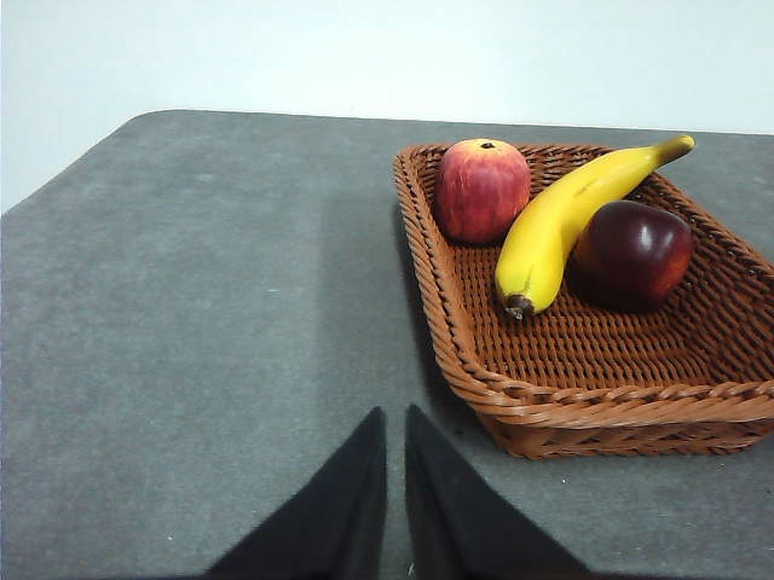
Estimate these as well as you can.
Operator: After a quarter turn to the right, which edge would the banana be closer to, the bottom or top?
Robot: bottom
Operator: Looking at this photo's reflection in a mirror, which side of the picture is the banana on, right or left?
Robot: left
